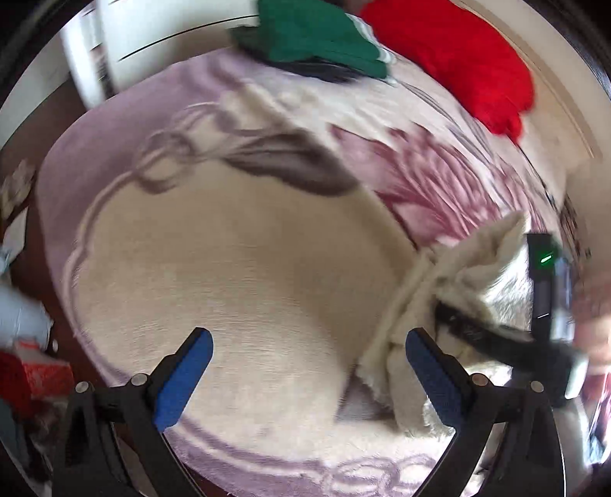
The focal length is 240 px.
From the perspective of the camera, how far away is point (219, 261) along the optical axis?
0.25 meters

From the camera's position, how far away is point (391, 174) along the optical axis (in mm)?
374

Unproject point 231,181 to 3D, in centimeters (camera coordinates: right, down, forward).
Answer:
(-9.4, -8.6, 28.4)

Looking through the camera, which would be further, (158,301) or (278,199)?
(278,199)

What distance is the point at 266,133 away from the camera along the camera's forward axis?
0.32 metres

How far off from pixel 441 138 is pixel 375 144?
0.25 metres

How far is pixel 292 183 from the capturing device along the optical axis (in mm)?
307

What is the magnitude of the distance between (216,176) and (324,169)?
0.495ft

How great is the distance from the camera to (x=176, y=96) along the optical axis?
30.8 cm

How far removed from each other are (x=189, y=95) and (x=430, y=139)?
1.682ft

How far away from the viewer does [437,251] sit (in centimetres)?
30.2

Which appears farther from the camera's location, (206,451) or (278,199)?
(278,199)

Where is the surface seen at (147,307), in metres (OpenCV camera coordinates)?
(-0.169, 0.060, 0.206)

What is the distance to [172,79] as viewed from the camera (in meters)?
0.32

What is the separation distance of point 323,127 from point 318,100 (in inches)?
3.14

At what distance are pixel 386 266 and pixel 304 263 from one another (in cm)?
11.2

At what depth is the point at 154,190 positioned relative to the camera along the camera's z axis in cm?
25.1

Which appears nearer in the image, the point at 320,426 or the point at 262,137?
the point at 320,426

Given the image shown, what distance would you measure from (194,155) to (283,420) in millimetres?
346

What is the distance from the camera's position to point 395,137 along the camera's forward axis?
1.354 feet

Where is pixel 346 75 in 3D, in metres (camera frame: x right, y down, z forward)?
(0.093, -0.405, 0.441)
